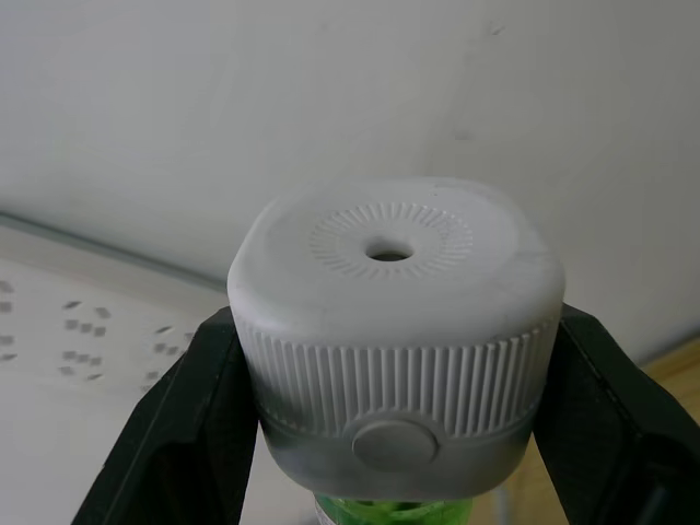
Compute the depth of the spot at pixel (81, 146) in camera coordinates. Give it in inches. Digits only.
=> 7
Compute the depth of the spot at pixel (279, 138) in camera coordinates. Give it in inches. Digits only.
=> 7
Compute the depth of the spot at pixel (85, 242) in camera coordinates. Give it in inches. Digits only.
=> 8
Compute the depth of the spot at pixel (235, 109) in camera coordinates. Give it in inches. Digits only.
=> 6
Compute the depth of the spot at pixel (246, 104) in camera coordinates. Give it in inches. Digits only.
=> 6
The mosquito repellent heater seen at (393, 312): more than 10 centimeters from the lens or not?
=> no
